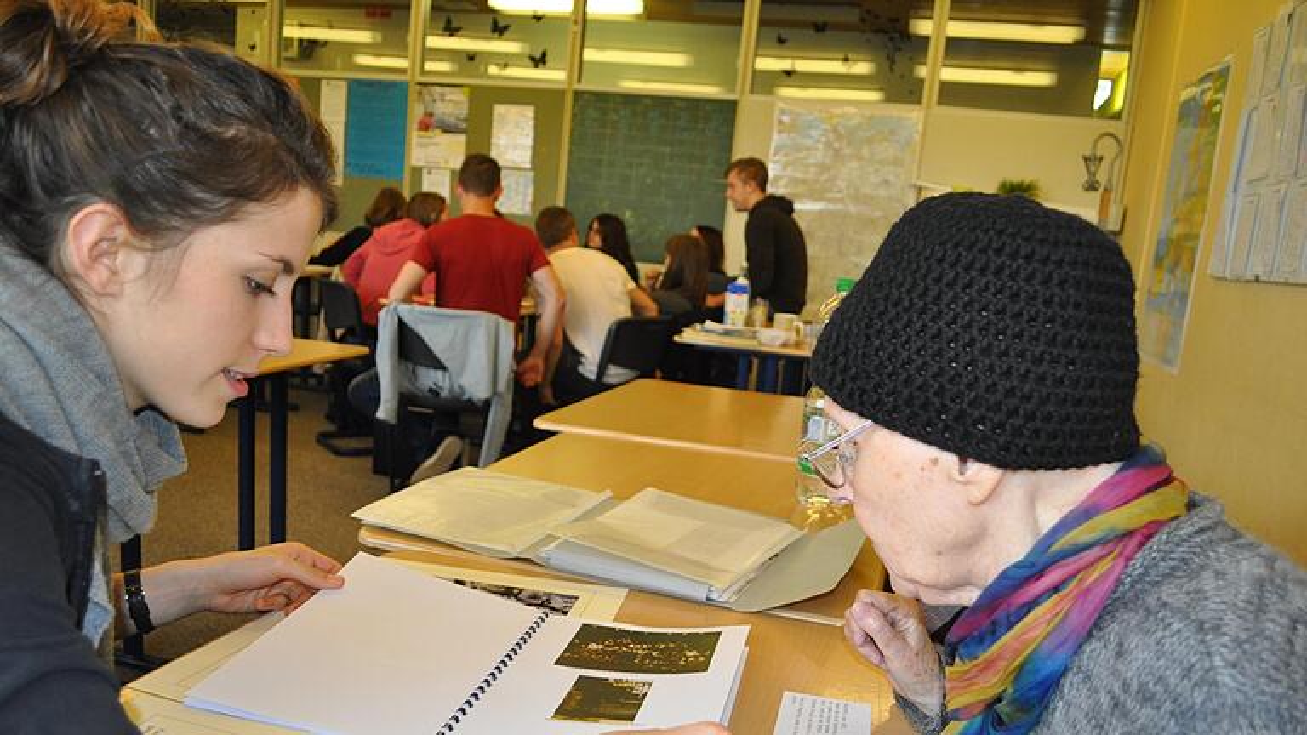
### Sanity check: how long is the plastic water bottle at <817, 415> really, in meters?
0.287

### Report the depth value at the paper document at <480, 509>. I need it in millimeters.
1474

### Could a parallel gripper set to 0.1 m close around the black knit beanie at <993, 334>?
no

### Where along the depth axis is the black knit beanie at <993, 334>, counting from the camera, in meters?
0.908

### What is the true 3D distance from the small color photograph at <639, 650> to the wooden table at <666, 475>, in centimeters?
59.7

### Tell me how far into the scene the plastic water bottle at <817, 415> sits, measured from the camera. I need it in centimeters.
180.3

